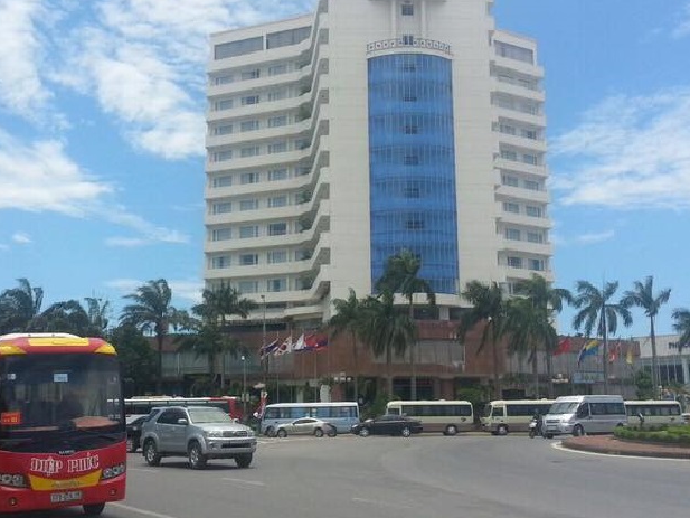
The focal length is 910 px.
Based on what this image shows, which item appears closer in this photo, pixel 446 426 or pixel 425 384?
pixel 446 426

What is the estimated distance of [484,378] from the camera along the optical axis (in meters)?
80.7

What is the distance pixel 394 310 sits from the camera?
6944cm

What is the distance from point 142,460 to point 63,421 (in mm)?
19098

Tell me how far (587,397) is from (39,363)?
149 feet

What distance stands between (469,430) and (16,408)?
5269cm

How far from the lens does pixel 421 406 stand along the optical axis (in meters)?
61.7

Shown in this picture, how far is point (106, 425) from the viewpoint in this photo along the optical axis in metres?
14.4

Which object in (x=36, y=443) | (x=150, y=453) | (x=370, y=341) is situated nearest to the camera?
(x=36, y=443)

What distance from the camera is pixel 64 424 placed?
1395cm

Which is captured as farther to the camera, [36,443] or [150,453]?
[150,453]

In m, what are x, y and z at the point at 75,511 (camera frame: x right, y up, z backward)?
(-4.73, -4.44, -15.80)

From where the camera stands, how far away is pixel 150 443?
95.6 ft

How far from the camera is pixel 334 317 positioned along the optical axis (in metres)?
72.9

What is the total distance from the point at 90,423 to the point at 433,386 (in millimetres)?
67022

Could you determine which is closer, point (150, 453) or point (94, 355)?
point (94, 355)

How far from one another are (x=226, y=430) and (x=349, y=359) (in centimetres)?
5036

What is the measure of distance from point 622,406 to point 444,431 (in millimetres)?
11792

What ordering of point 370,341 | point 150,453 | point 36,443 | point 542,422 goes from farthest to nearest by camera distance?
point 370,341
point 542,422
point 150,453
point 36,443

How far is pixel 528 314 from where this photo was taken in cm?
7301

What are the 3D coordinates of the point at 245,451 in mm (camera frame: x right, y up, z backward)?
(-2883, -5555, -26224)

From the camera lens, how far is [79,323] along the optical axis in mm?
77617

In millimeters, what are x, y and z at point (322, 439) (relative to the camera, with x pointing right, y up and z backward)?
(-1349, -10675, -54074)
